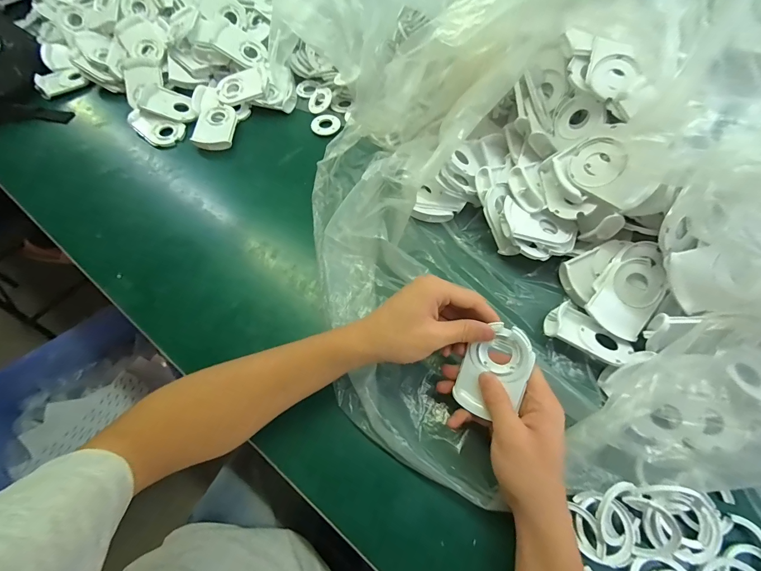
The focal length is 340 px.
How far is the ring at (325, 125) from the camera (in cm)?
53.1
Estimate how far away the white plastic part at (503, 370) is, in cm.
30.3
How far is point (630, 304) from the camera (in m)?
0.341
